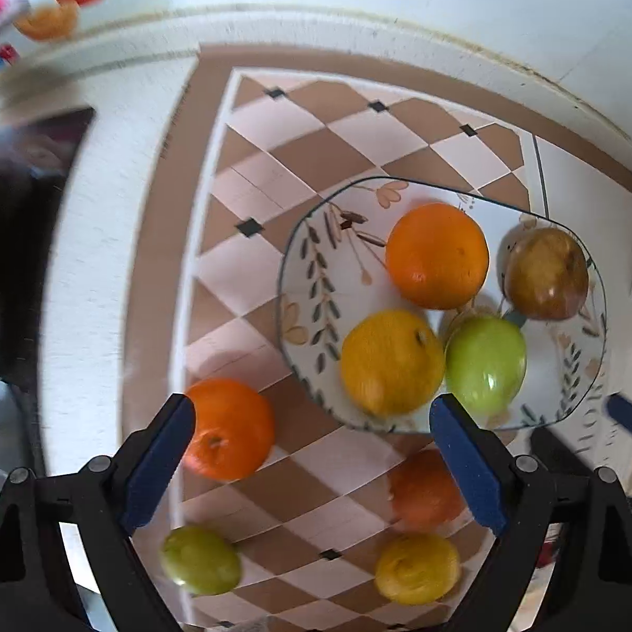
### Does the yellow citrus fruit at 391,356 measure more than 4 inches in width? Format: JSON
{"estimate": false}

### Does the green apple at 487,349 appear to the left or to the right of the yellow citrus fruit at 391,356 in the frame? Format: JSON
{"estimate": "right"}

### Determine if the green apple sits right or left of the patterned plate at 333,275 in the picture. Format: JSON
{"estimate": "right"}

